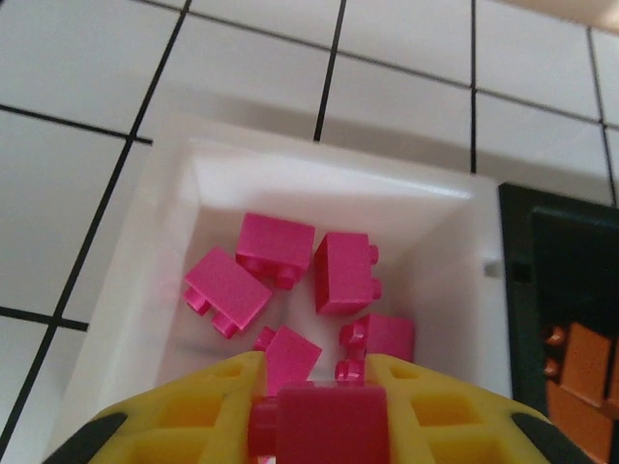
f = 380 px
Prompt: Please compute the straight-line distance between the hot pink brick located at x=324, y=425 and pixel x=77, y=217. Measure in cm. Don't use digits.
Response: seventeen centimetres

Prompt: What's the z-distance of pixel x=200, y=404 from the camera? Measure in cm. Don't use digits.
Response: seven centimetres

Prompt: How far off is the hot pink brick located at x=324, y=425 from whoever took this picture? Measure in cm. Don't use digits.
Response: six centimetres

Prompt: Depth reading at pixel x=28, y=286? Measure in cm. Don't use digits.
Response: seventeen centimetres

